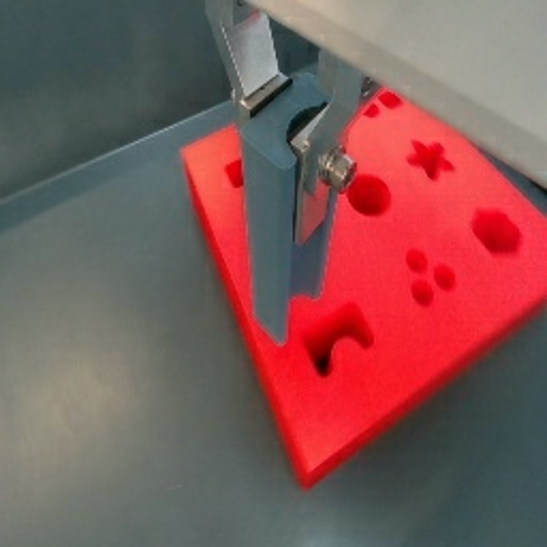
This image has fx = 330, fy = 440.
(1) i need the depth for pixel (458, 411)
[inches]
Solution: Roughly 9.3 in.
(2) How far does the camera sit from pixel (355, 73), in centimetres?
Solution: Somewhere near 9.0 cm.
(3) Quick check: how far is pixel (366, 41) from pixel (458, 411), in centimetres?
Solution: Roughly 23.1 cm in a straight line.
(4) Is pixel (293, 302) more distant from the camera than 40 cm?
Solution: no
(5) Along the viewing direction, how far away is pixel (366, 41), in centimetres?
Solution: 7.1 cm, roughly.
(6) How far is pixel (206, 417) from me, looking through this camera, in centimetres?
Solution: Its depth is about 24.1 cm.
